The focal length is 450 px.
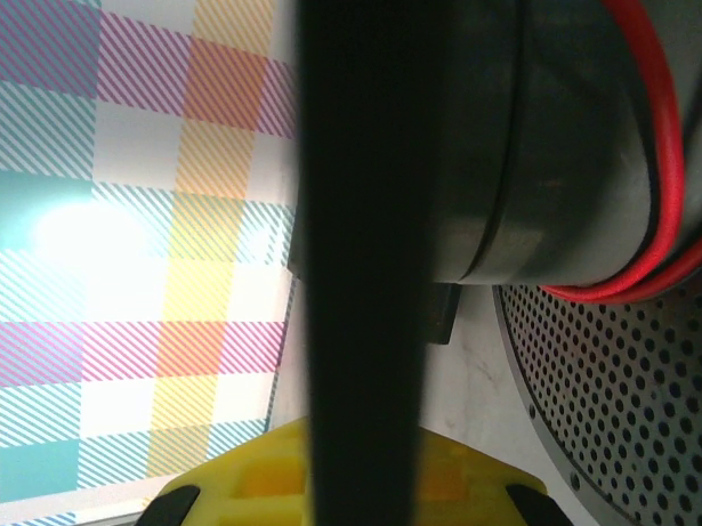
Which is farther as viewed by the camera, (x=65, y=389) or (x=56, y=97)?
(x=65, y=389)

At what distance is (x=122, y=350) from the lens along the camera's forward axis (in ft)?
1.913

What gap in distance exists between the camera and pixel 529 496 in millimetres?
61

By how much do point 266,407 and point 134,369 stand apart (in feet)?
0.709

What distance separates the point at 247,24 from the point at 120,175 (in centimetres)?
22.7

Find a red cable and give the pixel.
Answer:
(661, 153)

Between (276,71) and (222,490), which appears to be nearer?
(222,490)

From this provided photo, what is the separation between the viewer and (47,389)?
558 millimetres

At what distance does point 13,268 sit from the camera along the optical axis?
497mm

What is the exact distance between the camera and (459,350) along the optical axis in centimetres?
34.2

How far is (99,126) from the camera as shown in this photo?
487mm

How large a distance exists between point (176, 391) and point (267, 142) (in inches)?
14.77

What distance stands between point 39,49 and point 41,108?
0.057 meters

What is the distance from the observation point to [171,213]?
0.552 meters

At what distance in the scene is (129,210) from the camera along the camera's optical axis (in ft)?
1.738

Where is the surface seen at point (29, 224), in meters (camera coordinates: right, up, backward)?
(-0.356, 0.043, -0.490)

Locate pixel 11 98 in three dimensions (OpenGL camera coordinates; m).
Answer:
(-0.341, 0.166, -0.447)

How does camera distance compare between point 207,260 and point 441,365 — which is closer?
point 441,365
